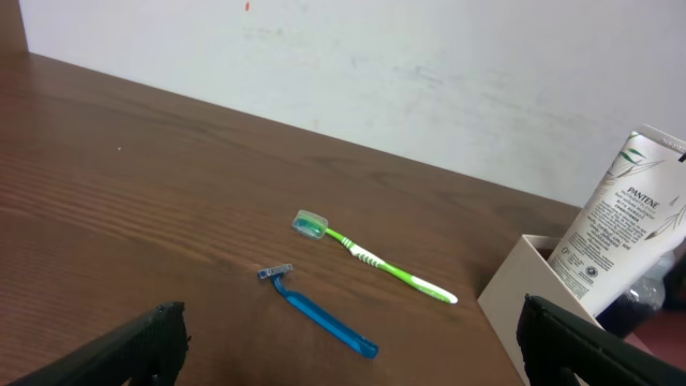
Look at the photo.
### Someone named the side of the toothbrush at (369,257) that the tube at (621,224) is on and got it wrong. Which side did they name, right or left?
left

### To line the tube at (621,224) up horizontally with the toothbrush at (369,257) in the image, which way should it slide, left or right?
left

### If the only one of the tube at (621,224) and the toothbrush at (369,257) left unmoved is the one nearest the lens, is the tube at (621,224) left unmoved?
yes

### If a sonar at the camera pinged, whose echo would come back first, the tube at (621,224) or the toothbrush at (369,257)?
the tube

